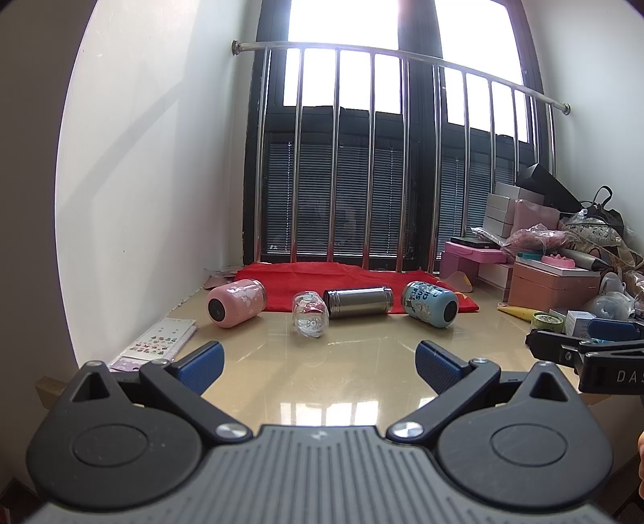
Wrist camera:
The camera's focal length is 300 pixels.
How much depth separates the surface at [523, 357] from the surface at [516, 213]?
Around 39.8 cm
What's the camera's distance to the surface at [475, 51]?
Around 101.4 cm
How do the surface at [492, 193] and the surface at [166, 124] compare, which is closer to the camera?
The surface at [166, 124]
In this picture, how far from the camera is the surface at [89, 246]?
Around 32.2 cm
How far back from the lens is the surface at [102, 332]?
Around 35.2 cm
